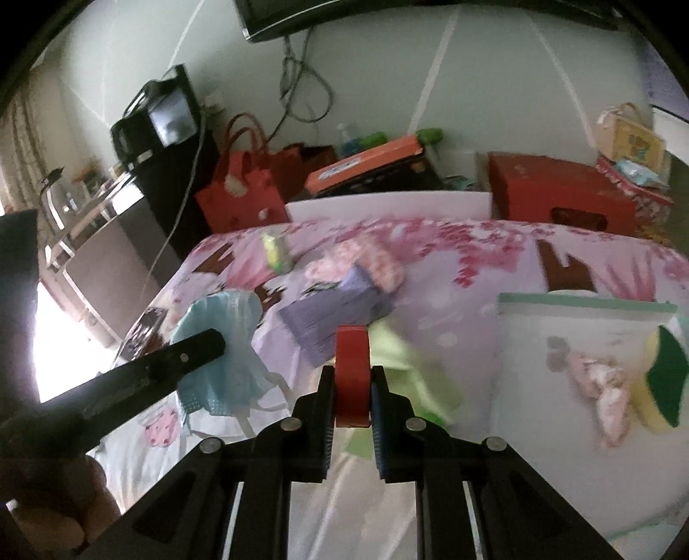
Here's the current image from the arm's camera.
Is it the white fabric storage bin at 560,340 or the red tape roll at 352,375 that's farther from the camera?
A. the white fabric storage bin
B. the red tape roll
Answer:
A.
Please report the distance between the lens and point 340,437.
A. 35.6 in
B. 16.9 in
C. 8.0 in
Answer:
C.
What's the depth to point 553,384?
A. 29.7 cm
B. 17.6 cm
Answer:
B.
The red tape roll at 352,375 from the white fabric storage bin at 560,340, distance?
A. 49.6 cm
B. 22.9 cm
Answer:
B.
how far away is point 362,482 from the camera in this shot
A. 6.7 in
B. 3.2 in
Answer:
A.
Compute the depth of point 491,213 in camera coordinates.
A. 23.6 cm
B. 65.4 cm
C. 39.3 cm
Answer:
C.
